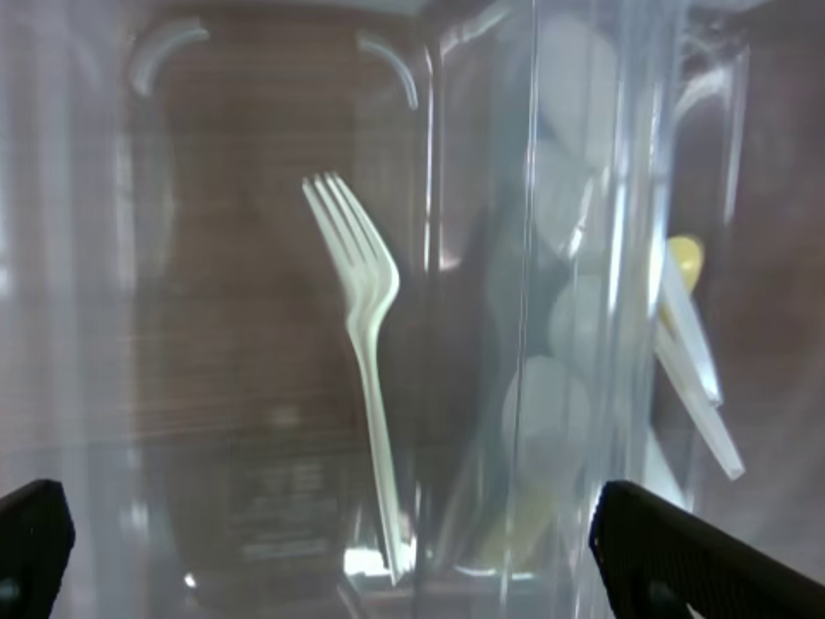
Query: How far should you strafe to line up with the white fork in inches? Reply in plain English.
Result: Estimate: 0.4 inches right.
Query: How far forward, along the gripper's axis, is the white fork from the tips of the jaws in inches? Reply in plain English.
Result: Roughly 5.2 inches.
